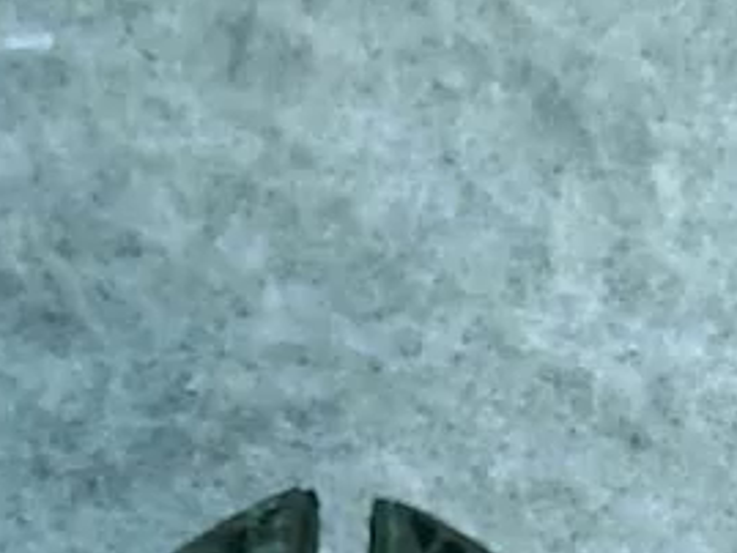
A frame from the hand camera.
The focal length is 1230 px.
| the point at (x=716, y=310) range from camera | 14 centimeters. |
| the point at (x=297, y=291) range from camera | 13 centimeters. |
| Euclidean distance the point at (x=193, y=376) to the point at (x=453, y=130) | 4 centimeters. |
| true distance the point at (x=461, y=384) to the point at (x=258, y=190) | 3 centimeters. |
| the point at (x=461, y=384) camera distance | 13 centimeters. |
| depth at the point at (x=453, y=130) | 13 centimeters. |
